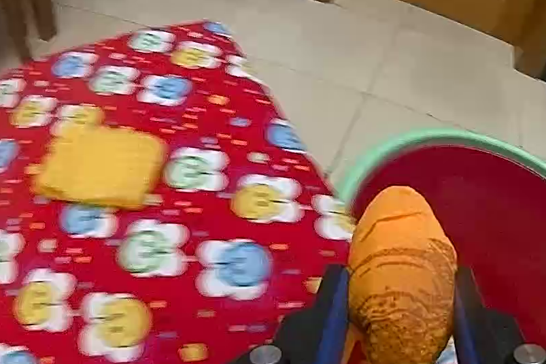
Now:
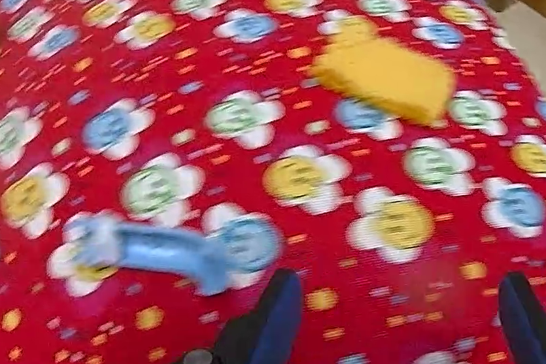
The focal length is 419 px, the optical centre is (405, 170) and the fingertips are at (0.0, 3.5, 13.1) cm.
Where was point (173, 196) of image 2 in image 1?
out of view
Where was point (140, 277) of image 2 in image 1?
out of view
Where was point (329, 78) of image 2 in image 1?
[50, 191]
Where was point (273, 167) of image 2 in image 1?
[19, 297]
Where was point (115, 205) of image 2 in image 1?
out of view
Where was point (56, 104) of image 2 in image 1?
out of view
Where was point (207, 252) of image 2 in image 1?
out of view
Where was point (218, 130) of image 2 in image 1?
out of view
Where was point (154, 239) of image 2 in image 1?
out of view
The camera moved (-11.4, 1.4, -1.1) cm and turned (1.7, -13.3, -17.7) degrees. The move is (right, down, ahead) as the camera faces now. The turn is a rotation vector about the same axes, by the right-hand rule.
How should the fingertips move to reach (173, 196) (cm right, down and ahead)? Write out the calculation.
Same point in image 1: out of view, so can't triangulate
Depth ≈ 17.1 cm
Right of the camera ≈ -10.6 cm
Down from the camera ≈ 1.2 cm
Offset = (right, down, depth) - fingertips = (-10.6, 1.2, 17.1) - (0.0, 3.5, 13.1) = (-10.6, -2.3, 4.0) cm
Between the fingers? no
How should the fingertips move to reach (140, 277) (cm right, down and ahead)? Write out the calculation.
Same point in image 1: out of view, so can't triangulate
Depth ≈ 14.4 cm
Right of the camera ≈ -11.0 cm
Down from the camera ≈ 4.4 cm
Offset = (right, down, depth) - fingertips = (-11.0, 4.4, 14.4) - (0.0, 3.5, 13.1) = (-11.0, 0.9, 1.3) cm
Between the fingers? no
